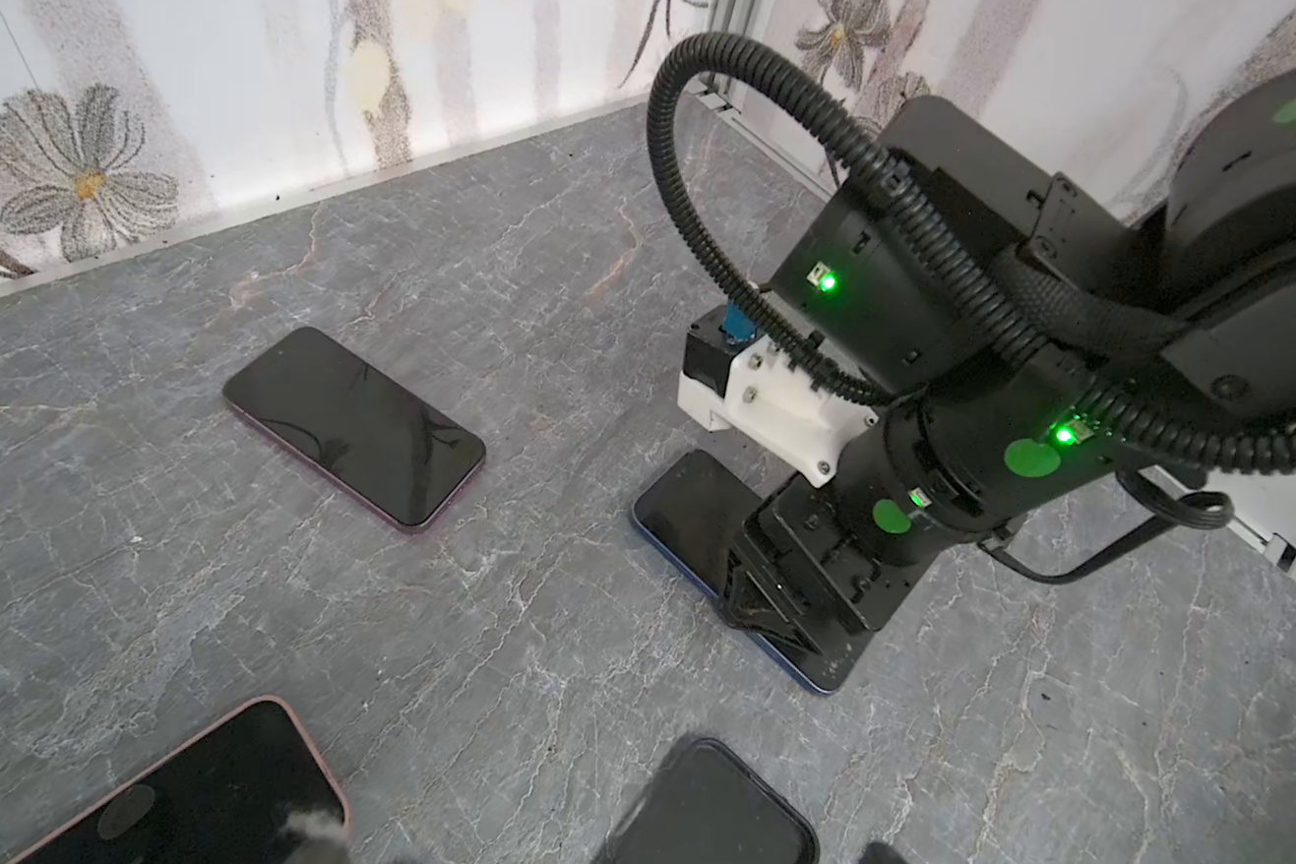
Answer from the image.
Sweeping sideways from the photo's centre, which direction gets you to the edge without ever passing the purple-edged phone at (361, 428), left or right?
Answer:
right
Which direction of camera yaw, right or left, would bring the purple-edged phone closer to the middle of the image?
Answer:
left
